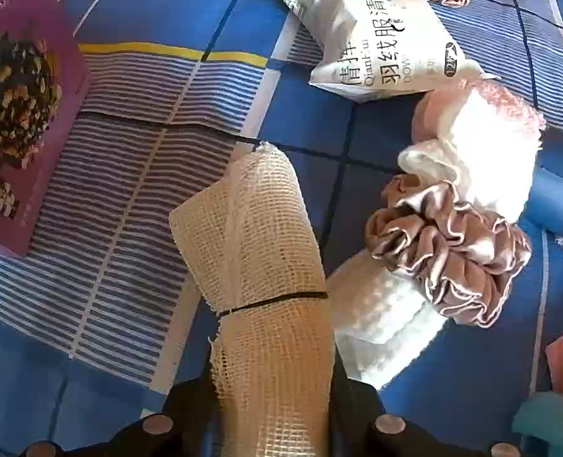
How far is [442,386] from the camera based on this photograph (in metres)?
0.12

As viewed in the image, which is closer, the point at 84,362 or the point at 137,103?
the point at 84,362

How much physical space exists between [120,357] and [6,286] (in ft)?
0.21

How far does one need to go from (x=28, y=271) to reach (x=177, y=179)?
0.251 feet

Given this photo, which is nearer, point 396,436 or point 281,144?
point 396,436

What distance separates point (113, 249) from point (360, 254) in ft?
0.31

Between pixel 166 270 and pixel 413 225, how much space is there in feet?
0.29

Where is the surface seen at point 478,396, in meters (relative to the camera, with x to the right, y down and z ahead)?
(0.071, 0.059, 0.117)

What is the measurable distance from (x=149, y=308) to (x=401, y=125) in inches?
5.03

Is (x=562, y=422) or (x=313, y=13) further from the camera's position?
(x=313, y=13)

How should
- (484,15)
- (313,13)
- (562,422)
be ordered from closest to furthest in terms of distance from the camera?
(562,422) < (313,13) < (484,15)

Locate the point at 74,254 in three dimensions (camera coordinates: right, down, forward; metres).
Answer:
(-0.084, 0.010, 0.141)

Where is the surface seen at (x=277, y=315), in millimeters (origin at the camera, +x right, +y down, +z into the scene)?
(-1, 22, 98)

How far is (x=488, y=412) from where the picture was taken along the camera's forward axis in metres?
0.11

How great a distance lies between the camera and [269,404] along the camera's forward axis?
8.7cm

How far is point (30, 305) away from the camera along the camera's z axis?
0.436 feet

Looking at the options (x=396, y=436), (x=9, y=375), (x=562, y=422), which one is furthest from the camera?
(x=9, y=375)

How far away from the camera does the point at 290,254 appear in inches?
4.12

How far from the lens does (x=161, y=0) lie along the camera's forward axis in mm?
200

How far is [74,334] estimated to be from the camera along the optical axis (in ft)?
0.42

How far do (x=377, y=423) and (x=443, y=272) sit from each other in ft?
0.15

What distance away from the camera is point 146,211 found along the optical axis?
0.15 metres

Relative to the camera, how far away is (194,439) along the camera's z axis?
0.07m
